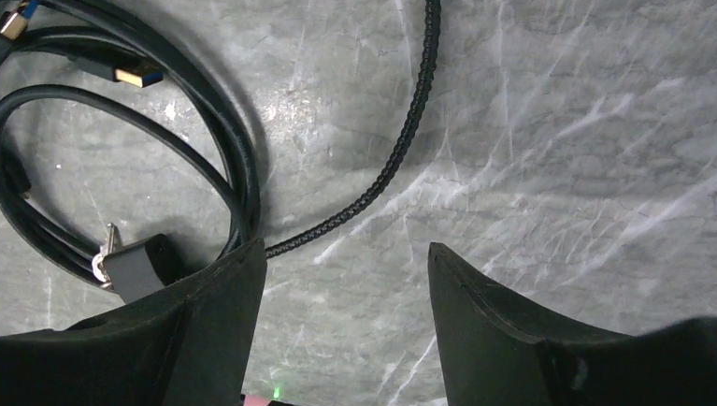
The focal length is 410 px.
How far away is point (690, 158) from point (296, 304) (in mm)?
195

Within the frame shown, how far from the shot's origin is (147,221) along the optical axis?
0.716ft

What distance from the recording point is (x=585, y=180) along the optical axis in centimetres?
16.2

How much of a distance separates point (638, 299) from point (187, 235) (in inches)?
8.95

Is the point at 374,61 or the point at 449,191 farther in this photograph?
the point at 449,191

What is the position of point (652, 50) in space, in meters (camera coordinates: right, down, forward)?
(0.099, -0.051, 0.133)

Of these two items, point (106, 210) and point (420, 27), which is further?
point (106, 210)

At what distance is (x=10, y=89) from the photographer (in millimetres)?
187

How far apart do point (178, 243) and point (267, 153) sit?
0.084 meters

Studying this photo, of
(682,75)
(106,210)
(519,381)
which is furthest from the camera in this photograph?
(106,210)

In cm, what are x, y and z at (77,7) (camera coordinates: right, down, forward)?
(-10.3, -7.1, 14.6)

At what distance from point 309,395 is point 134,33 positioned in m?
0.240

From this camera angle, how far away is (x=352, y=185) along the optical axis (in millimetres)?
183

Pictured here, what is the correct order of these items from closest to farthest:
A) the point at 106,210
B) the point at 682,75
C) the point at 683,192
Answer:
the point at 682,75 < the point at 683,192 < the point at 106,210

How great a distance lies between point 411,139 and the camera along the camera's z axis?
0.545ft

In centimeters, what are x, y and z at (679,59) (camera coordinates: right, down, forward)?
(10.8, -4.8, 13.3)

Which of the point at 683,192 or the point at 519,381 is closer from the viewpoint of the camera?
the point at 519,381

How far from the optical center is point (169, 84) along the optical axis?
172 mm

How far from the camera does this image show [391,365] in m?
0.246

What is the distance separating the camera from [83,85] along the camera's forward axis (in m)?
0.179

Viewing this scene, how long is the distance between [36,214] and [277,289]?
0.137 meters

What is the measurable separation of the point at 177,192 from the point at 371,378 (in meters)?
0.162

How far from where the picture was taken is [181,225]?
0.706ft
